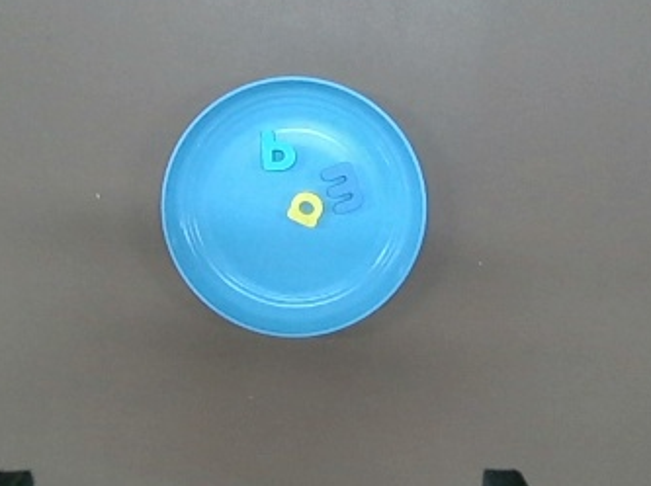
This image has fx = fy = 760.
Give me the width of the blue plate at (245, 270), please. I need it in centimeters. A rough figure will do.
About 20 centimeters, judging by the image.
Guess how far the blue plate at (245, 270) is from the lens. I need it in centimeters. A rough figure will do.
The camera is 59 centimeters from the blue plate at (245, 270).
